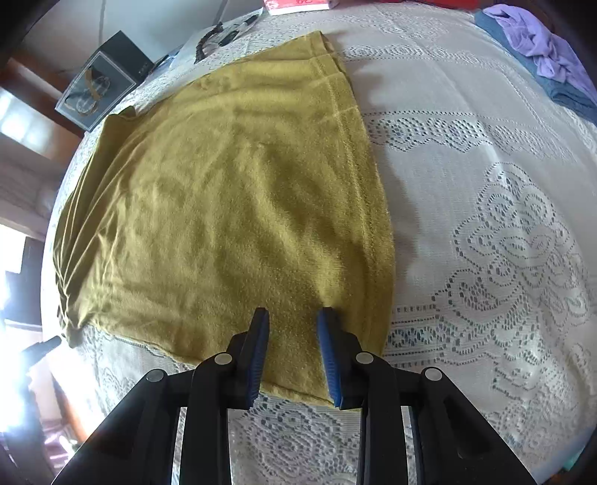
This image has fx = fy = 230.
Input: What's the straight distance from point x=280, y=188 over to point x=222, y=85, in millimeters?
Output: about 188 mm
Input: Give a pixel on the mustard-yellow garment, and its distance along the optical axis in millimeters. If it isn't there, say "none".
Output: x=223, y=208, 160 mm
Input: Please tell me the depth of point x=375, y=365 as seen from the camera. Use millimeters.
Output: about 72 mm
